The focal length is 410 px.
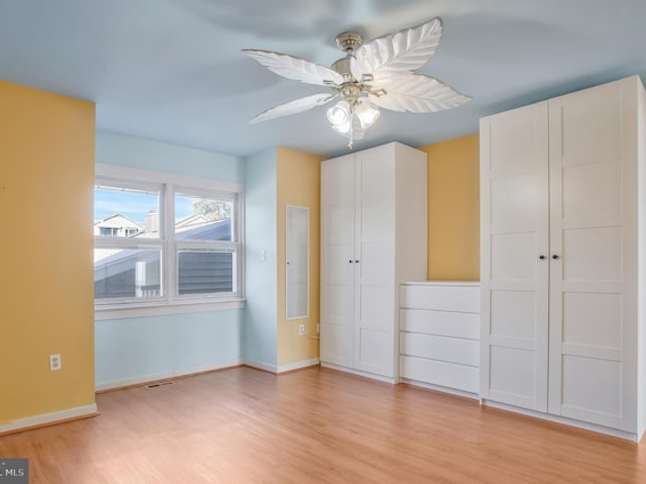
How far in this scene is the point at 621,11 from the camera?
206cm

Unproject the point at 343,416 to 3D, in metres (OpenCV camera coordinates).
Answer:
(0.15, 1.32, 3.10)

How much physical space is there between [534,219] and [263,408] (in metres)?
2.54

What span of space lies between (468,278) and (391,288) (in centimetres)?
75

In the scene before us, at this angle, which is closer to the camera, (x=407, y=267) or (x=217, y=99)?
(x=217, y=99)

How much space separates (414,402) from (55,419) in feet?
8.94

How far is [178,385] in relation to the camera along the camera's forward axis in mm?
3872

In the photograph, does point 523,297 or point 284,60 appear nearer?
point 284,60

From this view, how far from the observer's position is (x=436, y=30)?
1.74 m

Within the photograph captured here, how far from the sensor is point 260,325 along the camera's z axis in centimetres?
455

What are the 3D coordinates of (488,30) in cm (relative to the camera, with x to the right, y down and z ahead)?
(88, -113, 221)

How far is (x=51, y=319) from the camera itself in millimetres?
2937

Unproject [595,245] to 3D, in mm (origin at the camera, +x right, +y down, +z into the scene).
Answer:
(1828, 23, 2796)

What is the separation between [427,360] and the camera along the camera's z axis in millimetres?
3775

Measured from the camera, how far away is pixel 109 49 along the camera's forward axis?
7.76 feet

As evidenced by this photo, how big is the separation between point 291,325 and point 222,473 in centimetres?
227

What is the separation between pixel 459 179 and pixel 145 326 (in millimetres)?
3419

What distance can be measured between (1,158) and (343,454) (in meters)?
2.98

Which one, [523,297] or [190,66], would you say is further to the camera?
[523,297]

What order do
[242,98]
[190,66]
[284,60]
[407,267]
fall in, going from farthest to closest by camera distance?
[407,267], [242,98], [190,66], [284,60]

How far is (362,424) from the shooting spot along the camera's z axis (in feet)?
9.66

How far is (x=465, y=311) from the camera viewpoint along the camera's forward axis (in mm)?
3544

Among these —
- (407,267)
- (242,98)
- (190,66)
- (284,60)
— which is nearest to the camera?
(284,60)
